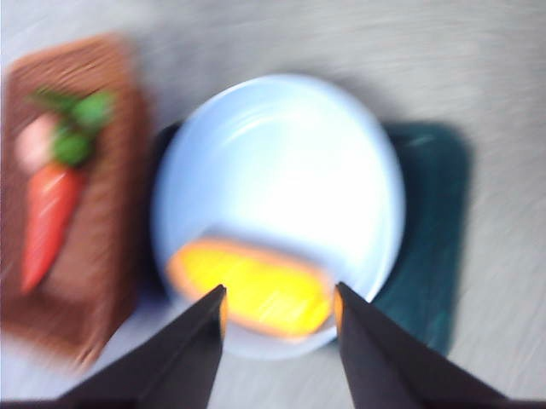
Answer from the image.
[request] Which is safer from a crop that removes the bottom part of the photo, the corn located at [257, 294] or the long orange-red vegetable located at [47, 221]?
[reply] the long orange-red vegetable
[request] Is the statement 'the long orange-red vegetable located at [47, 221] is to the left of the gripper, as the camera sees it' true or false?
[reply] true
[request] Drawing a vertical line through the long orange-red vegetable located at [47, 221], how many of the corn located at [257, 294] and the long orange-red vegetable located at [47, 221] lie strictly to its left in the picture: none or one?
[reply] none
[request] If the corn located at [257, 294] is ranked as more distant from the camera than the long orange-red vegetable located at [47, 221], is that ranking wrong or correct?
[reply] wrong
